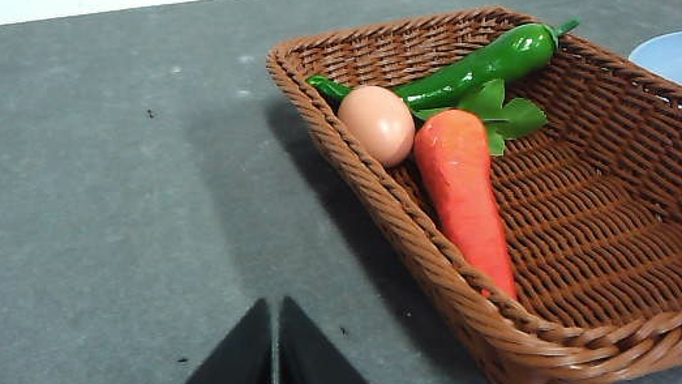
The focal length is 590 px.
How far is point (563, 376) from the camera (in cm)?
17.8
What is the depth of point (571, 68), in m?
0.38
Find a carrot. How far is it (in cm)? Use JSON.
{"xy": [453, 157], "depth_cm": 30.6}
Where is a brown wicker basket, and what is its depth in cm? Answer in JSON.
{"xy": [588, 190], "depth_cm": 33.5}
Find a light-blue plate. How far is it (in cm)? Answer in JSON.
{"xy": [659, 54], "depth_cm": 44.8}
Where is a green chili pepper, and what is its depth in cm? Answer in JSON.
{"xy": [522, 50], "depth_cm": 38.5}
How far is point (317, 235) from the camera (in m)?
0.33
